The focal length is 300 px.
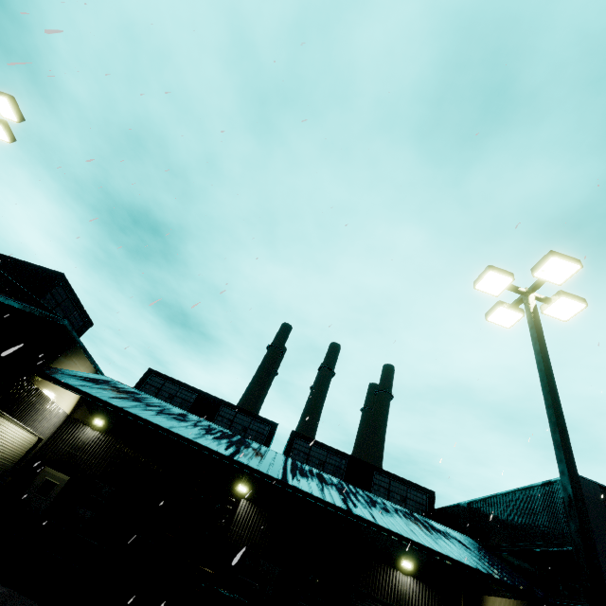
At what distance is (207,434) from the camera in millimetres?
15094

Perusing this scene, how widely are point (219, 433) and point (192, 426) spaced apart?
1.83 m

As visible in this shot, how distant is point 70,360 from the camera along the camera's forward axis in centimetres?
1630

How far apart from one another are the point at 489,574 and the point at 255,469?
31.7ft

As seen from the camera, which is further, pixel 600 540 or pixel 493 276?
pixel 600 540

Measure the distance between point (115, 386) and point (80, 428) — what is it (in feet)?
10.5

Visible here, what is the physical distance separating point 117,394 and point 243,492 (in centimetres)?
862

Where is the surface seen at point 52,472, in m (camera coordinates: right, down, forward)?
(-13.24, 8.93, 16.02)

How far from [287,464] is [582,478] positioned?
1316 cm

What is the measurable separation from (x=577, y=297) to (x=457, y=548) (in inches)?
494

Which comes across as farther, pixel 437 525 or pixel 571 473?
pixel 437 525

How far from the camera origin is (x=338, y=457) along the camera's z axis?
2184 cm

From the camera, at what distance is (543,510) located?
13977mm

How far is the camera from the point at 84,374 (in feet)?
55.8

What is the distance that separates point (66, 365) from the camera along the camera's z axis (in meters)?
16.2

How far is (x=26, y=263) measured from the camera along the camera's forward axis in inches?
684

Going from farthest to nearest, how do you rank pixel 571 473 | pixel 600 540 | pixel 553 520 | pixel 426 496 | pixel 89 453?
pixel 426 496 → pixel 89 453 → pixel 553 520 → pixel 600 540 → pixel 571 473

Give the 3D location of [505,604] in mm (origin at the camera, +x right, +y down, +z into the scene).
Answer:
(9398, 14020, 14086)

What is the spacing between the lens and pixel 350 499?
14125 millimetres

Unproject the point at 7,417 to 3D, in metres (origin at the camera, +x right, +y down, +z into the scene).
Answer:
(-13.81, 5.32, 14.14)

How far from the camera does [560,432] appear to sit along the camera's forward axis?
5230 millimetres

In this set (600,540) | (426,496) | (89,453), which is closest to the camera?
(600,540)

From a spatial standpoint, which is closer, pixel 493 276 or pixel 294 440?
pixel 493 276
